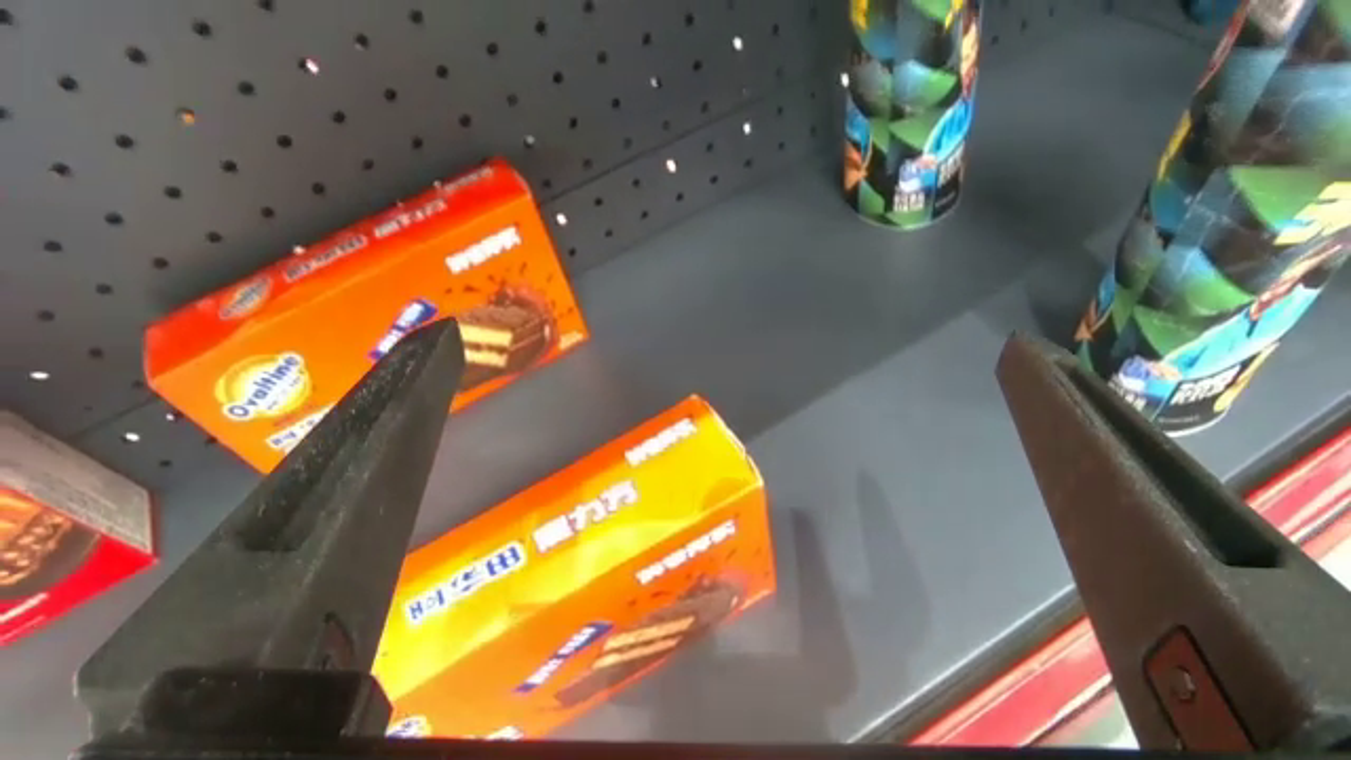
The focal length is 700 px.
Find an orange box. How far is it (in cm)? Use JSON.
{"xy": [269, 347], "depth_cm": 28.4}
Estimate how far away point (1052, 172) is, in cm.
40.2
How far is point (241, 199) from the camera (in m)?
0.29
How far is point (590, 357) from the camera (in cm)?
36.9
